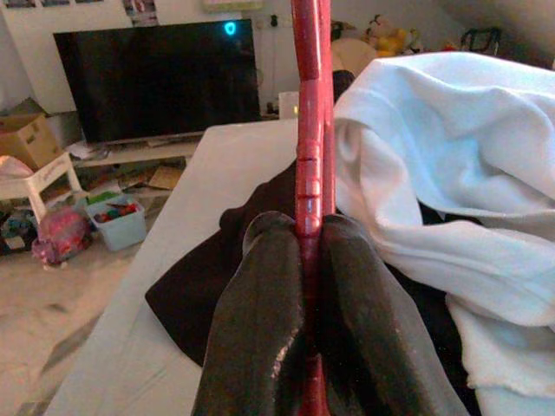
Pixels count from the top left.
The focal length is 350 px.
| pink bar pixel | (309,130) |
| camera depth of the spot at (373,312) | 5.9 centimetres. |
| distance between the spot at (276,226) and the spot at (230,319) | 2.6 centimetres. |
